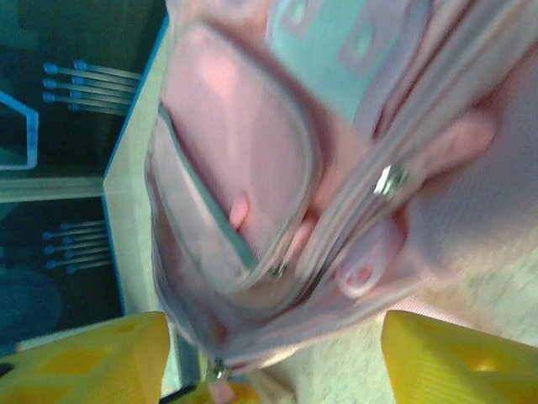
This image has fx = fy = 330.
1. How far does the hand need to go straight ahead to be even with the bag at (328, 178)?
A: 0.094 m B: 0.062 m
A
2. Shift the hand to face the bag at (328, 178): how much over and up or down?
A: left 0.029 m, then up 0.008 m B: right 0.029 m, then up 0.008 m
B
